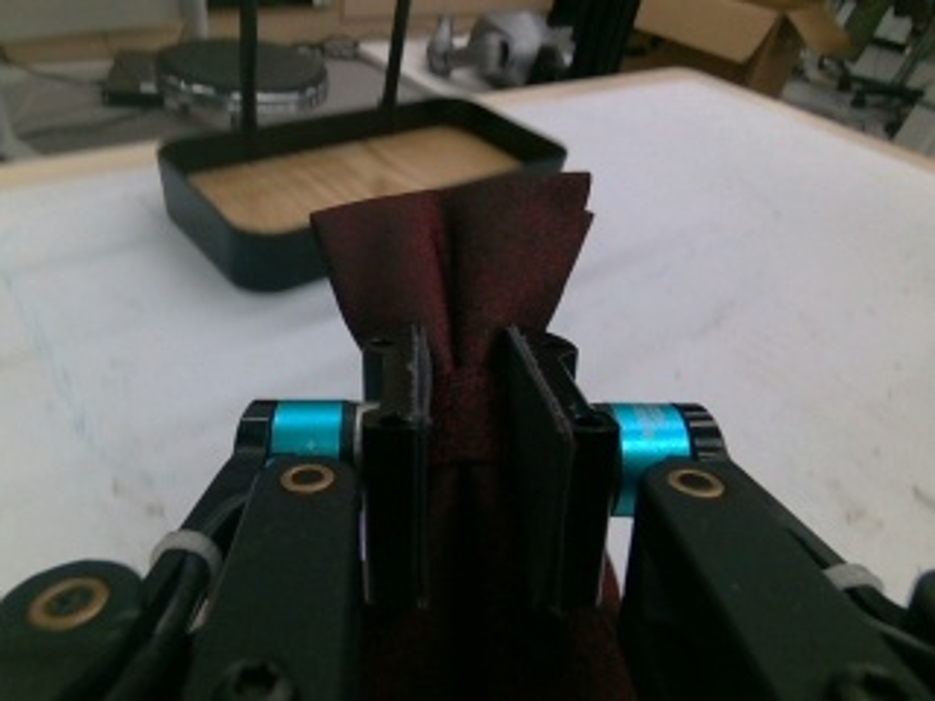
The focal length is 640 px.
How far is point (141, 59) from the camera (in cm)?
218.8
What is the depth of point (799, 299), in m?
0.316
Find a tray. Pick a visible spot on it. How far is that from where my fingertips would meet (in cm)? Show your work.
Where the fingertips would meet: pixel (457, 392), depth ≈ 11.4 cm
Tray: pixel (249, 179), depth ≈ 31.9 cm
Ahead = object depth - fingertip depth = 31.9 - 11.4 = 20.5 cm
Right of the fingertips ≈ -8.7 cm
Down from the fingertips ≈ -9.4 cm
Distance = sqrt(ahead^2 + right^2 + down^2) = sqrt(20.5^2 + (-8.7)^2 + (-9.4)^2) = 24.2 cm
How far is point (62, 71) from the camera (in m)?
2.137
